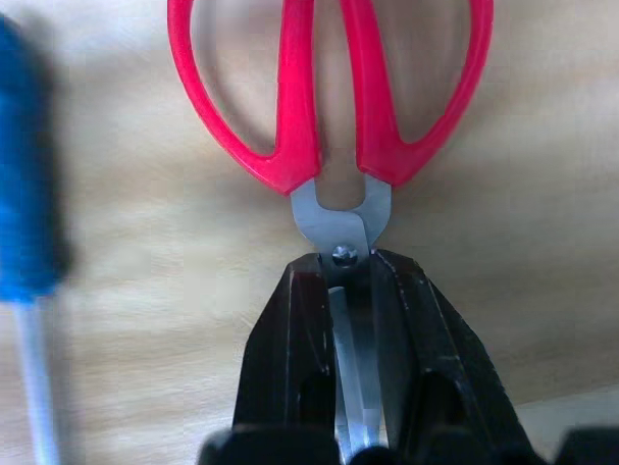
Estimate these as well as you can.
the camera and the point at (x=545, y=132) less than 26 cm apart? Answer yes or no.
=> Yes.
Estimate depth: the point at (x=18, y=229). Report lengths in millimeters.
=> It's roughly 116 mm from the lens.
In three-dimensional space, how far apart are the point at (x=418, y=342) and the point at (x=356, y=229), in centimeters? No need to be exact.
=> They're about 4 cm apart.
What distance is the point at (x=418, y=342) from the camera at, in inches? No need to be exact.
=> Estimated at 3 in.
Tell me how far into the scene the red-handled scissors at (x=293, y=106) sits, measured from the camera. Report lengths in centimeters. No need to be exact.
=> Approximately 10 cm.
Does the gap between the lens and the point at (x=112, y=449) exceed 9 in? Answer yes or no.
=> No.
